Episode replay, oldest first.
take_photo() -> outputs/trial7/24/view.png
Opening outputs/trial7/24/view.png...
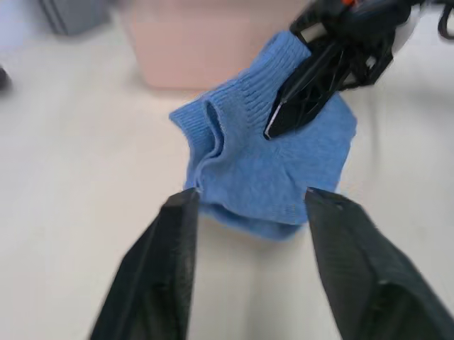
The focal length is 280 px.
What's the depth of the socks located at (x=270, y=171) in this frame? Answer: 0.161 m.
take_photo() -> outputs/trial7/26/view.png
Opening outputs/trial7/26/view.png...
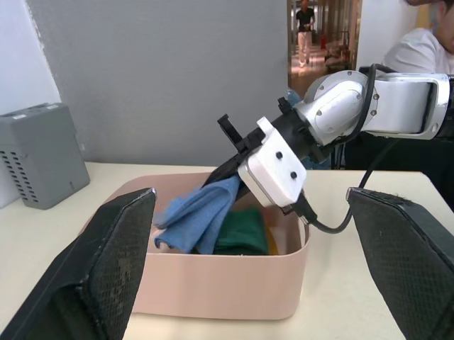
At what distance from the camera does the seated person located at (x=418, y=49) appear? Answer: 0.884 m.
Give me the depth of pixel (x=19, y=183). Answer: 0.597 m.
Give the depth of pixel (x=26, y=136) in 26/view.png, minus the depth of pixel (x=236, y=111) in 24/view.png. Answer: 0.406 m.
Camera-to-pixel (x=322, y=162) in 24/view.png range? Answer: 0.167 m.
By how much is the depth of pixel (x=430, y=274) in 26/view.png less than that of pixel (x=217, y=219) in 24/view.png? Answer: 0.094 m.
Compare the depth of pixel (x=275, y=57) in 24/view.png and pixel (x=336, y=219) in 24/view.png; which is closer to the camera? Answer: Pixel (x=336, y=219) in 24/view.png.
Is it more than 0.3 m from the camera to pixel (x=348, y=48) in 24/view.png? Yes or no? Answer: No.
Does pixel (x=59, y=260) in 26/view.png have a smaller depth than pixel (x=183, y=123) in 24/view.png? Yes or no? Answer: Yes.
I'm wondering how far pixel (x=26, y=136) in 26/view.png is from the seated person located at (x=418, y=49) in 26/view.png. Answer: 1.095 m.
